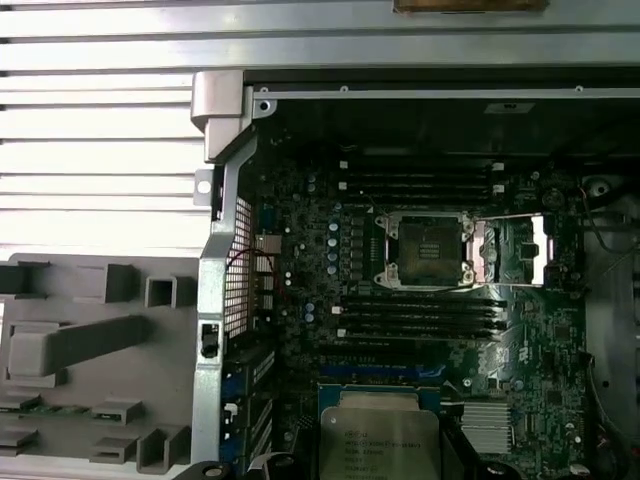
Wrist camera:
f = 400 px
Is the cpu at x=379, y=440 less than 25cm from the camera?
Yes

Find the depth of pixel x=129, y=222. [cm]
Roughly 41.7cm.

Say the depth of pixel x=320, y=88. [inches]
About 9.3in.

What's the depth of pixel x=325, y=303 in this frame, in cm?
Estimated at 37.3cm.

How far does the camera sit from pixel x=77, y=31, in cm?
Somewhere near 43.6cm.

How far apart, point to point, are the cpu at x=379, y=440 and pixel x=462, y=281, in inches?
Best guess: 9.8in.

